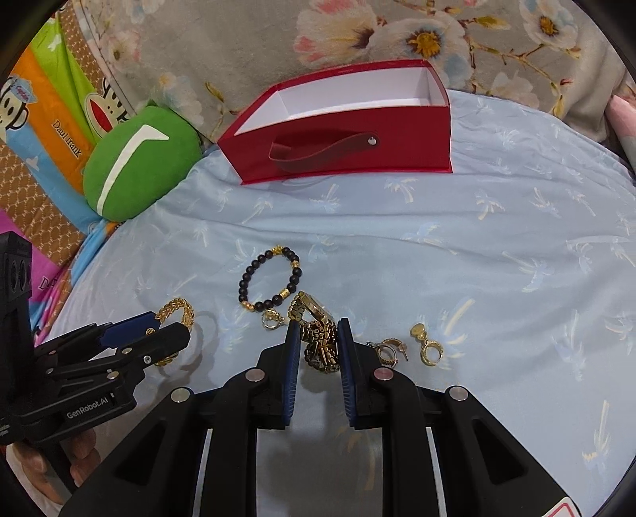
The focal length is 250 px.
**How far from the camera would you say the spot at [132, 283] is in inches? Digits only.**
11.1

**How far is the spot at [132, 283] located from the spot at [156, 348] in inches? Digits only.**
9.5

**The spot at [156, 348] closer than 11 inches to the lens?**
Yes

